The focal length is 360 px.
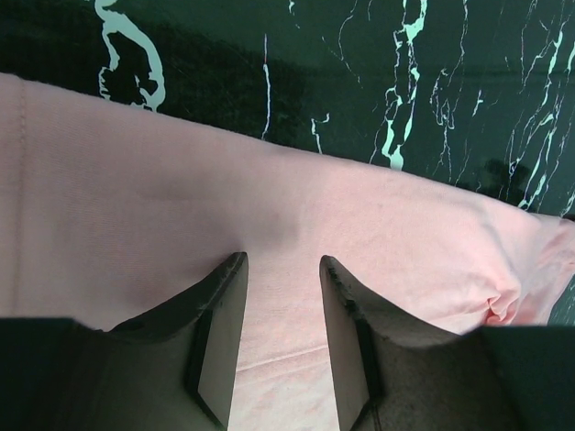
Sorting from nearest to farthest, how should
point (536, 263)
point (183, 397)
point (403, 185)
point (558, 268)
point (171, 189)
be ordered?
1. point (183, 397)
2. point (171, 189)
3. point (403, 185)
4. point (536, 263)
5. point (558, 268)

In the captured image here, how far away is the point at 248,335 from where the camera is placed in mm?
167

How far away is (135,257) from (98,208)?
0.071ft

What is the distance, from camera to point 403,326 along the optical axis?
0.076 m

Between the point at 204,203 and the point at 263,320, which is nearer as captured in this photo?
the point at 204,203

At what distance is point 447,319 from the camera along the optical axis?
0.285 metres

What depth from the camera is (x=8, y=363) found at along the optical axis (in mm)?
31

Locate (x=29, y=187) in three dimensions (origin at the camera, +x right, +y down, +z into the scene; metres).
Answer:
(-0.074, -0.008, 0.101)

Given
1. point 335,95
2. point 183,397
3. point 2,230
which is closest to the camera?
point 183,397

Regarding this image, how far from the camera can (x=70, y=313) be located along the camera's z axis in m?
0.117

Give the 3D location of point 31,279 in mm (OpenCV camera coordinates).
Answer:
(-79, 20, 108)

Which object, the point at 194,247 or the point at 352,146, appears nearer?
the point at 194,247

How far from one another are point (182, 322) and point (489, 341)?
6.0 cm

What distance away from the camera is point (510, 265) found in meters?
0.321

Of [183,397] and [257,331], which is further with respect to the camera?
[257,331]

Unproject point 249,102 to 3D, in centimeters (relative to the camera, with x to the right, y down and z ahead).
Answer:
(-1.4, -4.3, 13.4)

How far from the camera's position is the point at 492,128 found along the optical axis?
9.67 inches

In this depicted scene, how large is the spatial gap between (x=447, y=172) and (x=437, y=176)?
11 millimetres

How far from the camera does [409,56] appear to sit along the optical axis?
177 mm

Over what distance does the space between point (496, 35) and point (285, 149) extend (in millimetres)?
165

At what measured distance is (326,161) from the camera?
16.4 centimetres

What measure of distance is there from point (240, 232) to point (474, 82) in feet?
0.570

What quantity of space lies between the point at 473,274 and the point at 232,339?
0.243 m
